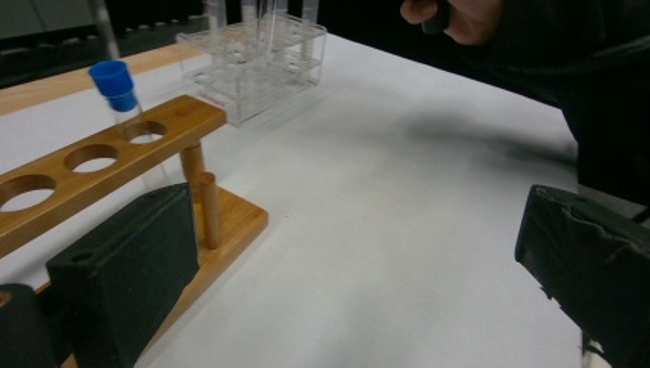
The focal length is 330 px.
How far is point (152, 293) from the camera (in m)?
0.070
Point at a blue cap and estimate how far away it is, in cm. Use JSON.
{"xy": [109, 72], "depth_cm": 15.3}
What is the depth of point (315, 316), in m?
0.202
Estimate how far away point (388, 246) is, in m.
0.252
